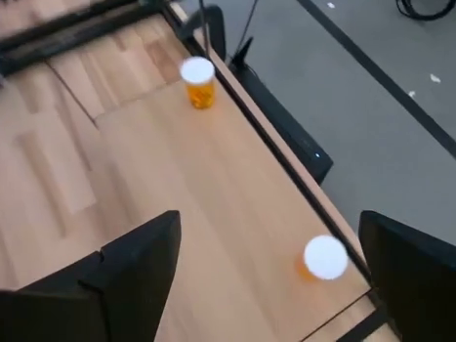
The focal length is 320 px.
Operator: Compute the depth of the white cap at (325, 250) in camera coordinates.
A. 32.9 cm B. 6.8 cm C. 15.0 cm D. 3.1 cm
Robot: A
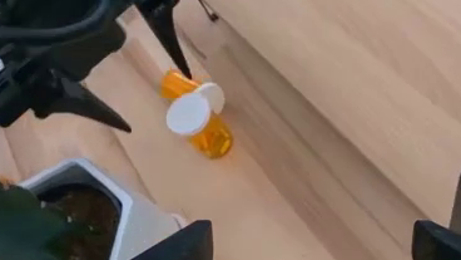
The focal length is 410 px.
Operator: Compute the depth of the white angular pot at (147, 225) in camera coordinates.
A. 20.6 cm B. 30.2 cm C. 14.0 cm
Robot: B
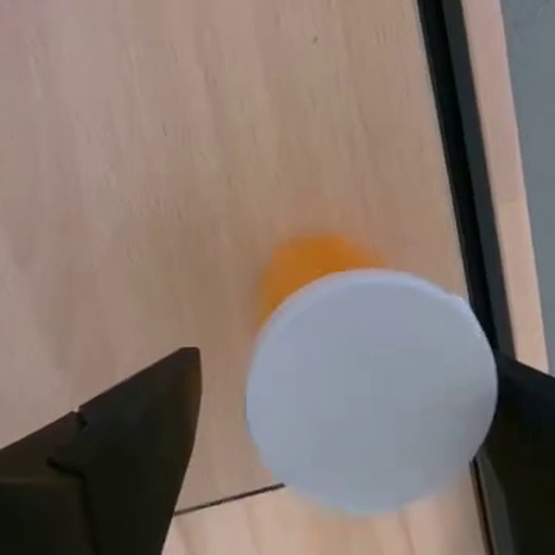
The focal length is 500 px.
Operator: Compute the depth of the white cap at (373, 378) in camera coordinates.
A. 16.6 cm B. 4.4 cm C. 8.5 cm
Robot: C
